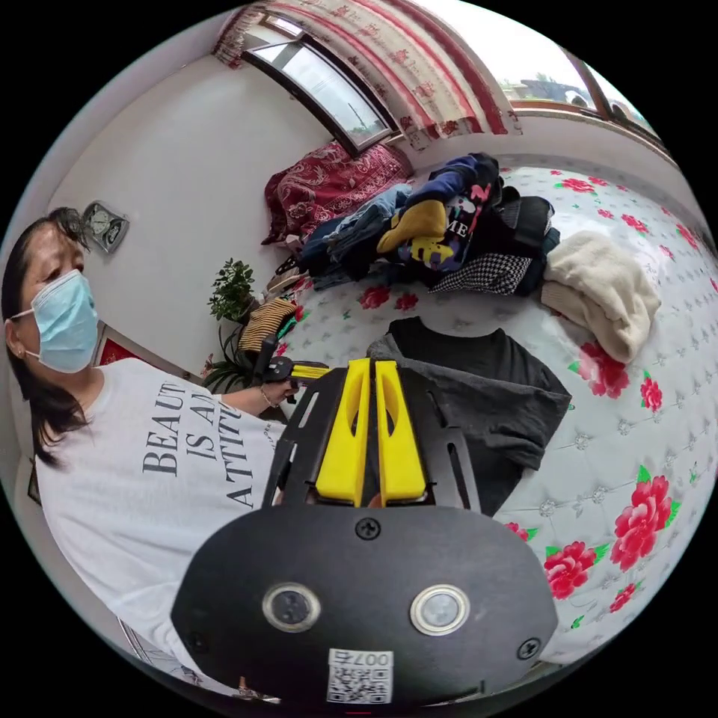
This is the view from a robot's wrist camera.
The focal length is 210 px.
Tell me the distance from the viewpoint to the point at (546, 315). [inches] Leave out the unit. 17.6
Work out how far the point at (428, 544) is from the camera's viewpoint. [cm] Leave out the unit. 4.0
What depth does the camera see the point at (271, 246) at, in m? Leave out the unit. 1.736
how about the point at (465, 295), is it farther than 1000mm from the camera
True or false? False
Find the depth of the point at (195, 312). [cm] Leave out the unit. 153.4
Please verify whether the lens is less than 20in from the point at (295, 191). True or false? False
